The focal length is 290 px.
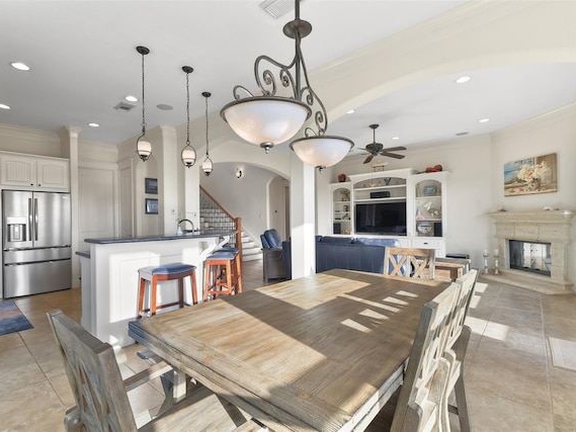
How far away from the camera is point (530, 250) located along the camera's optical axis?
5306 millimetres

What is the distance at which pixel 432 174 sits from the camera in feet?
20.9

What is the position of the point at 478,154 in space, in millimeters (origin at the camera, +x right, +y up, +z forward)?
(3843, 1250, 6082)

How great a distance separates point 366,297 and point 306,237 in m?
1.47

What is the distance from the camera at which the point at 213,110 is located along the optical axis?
4122 millimetres

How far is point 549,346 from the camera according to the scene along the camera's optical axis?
273cm

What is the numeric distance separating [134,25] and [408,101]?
3.40 m

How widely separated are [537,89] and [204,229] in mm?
7308

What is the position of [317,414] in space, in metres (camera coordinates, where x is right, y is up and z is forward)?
(0.07, -0.48, 0.71)

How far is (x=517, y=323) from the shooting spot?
10.9 ft

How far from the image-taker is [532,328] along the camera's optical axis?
317 cm

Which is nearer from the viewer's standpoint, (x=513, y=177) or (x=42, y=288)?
(x=42, y=288)

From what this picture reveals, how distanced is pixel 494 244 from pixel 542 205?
1125 mm

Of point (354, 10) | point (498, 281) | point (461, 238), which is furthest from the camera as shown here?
point (461, 238)

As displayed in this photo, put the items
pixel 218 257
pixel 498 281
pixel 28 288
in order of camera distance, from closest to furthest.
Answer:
pixel 218 257
pixel 28 288
pixel 498 281

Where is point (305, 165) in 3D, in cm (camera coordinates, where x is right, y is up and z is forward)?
(18, 54, 316)

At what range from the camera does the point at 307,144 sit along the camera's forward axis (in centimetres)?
178

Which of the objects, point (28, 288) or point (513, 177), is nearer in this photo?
point (28, 288)

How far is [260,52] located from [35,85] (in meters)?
2.71

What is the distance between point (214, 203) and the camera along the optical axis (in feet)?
30.5

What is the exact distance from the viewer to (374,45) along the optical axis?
2.56 m

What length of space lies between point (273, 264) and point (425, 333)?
4496 mm

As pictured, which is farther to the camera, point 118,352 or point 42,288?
point 42,288
